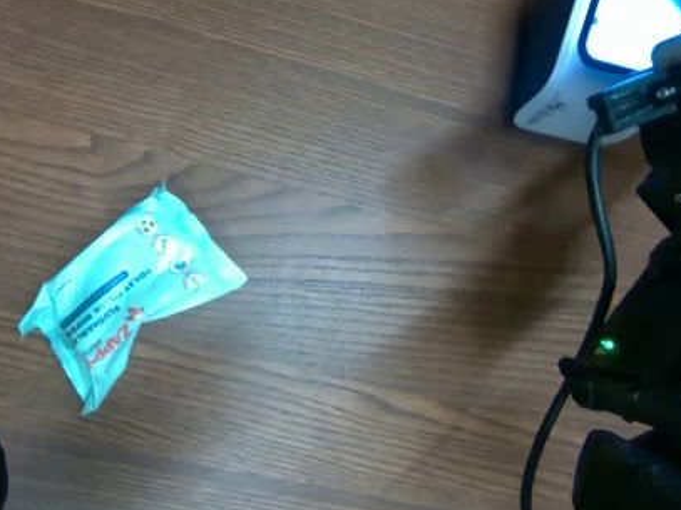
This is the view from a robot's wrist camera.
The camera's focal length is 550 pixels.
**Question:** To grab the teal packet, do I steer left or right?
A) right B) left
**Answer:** B) left

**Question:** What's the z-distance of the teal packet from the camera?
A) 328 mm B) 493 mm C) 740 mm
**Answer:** A) 328 mm

